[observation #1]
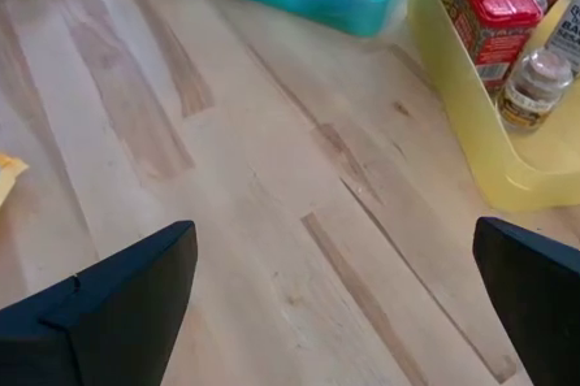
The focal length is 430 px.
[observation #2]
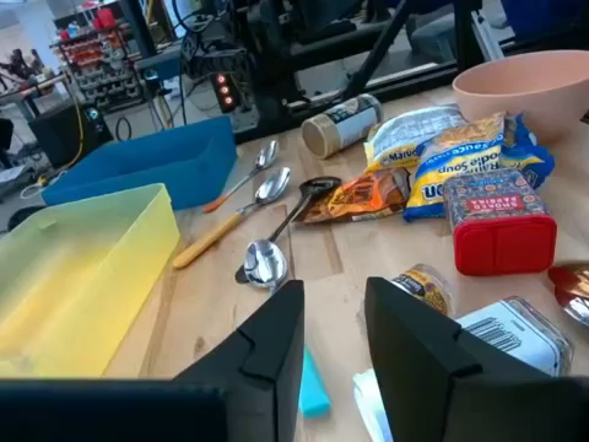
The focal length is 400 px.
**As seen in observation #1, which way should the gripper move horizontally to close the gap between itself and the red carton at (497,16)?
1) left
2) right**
2

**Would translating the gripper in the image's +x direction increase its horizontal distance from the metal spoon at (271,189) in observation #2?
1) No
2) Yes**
2

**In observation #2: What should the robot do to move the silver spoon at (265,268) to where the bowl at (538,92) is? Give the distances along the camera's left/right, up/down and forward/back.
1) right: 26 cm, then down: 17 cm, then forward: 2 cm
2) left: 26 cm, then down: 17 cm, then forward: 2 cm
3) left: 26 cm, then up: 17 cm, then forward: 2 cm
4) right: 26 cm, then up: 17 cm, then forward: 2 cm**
4

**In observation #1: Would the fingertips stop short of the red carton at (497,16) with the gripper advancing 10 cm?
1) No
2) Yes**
2

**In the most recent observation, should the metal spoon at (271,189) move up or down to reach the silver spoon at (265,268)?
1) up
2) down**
2

